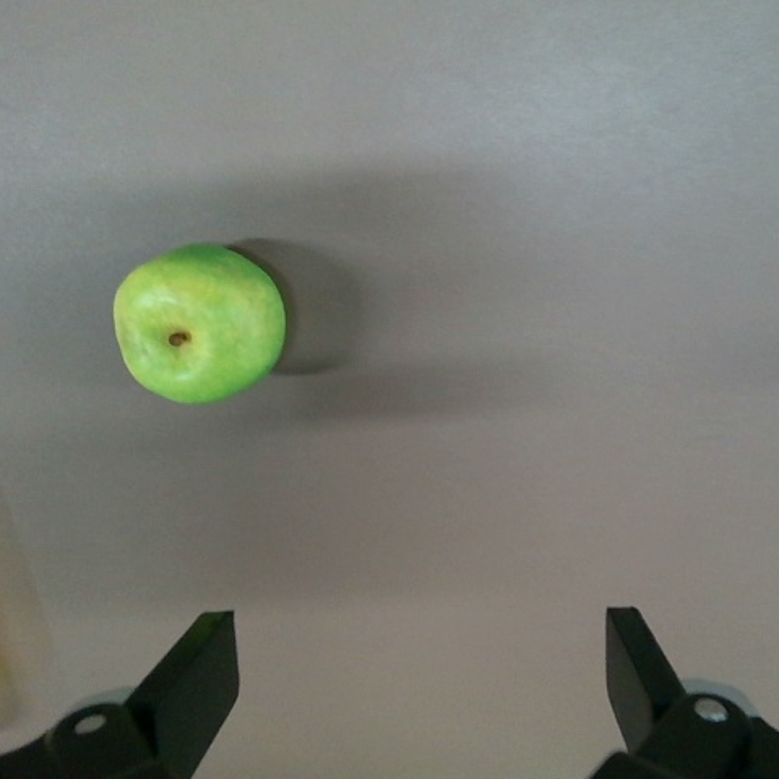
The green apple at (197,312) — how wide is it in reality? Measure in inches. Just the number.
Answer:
3.2
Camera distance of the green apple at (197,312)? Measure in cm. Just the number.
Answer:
29.6
